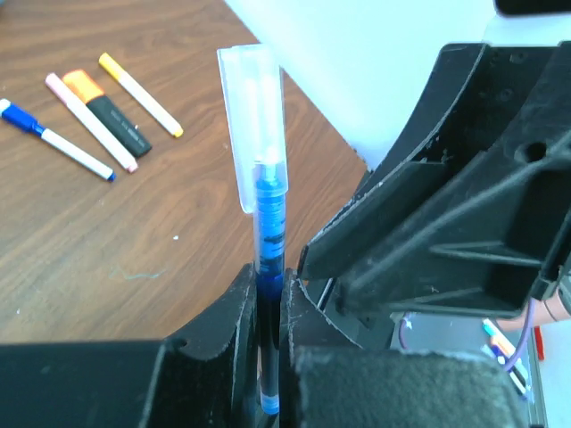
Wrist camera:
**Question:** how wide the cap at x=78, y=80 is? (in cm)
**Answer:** About 2.3 cm across.

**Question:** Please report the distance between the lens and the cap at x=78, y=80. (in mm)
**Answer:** It's about 357 mm away.

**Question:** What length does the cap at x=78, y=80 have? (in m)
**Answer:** My estimate is 0.036 m.

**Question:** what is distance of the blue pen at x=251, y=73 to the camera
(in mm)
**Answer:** 82 mm from the camera.

